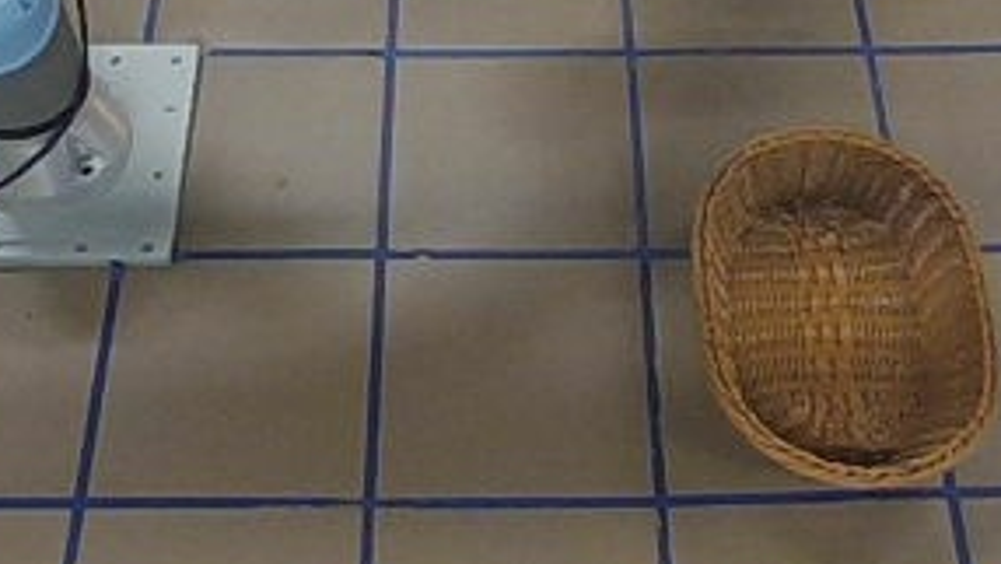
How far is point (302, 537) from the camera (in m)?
1.052
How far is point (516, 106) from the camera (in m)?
1.268
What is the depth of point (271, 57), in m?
1.300
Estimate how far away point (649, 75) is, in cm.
128.7
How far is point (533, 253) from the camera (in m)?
1.185
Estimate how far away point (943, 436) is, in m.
1.024
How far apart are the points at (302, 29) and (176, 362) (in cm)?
39.0
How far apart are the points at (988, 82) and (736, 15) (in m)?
0.257
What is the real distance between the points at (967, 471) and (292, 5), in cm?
80.1
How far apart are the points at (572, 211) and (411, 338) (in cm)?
19.9
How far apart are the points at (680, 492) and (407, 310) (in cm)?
29.0
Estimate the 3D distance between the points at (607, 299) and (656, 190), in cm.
13.1
